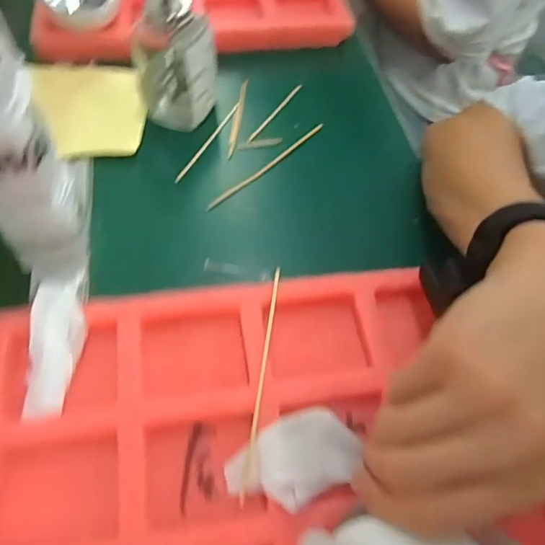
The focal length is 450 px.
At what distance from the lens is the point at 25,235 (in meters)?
0.320

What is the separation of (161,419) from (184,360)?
0.121 feet

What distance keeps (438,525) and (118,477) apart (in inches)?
6.62

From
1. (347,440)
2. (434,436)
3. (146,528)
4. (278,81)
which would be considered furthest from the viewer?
(278,81)

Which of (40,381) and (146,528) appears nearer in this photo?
(146,528)

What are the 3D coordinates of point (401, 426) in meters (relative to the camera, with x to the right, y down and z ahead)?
(0.055, 0.066, 0.195)

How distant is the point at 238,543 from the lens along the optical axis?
0.237m

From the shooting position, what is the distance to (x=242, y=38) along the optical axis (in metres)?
0.486

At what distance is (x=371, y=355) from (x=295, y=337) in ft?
0.166

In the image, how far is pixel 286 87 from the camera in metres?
0.506

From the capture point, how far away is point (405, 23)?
2.011ft

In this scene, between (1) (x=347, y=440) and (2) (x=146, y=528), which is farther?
(1) (x=347, y=440)

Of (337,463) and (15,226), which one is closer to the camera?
(337,463)

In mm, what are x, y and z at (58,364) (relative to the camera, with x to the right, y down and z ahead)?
(-129, 56, 274)

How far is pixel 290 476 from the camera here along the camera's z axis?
0.247 meters

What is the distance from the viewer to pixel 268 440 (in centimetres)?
25.9

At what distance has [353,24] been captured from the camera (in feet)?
1.650

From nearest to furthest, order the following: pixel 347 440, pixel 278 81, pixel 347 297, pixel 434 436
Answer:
1. pixel 434 436
2. pixel 347 440
3. pixel 347 297
4. pixel 278 81

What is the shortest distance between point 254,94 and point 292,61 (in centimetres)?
6.2

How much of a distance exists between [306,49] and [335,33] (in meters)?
0.036

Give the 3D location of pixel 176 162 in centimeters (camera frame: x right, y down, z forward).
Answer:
(-8.9, -10.2, 42.1)

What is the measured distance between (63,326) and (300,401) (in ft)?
0.506

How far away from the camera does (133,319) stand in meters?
0.290
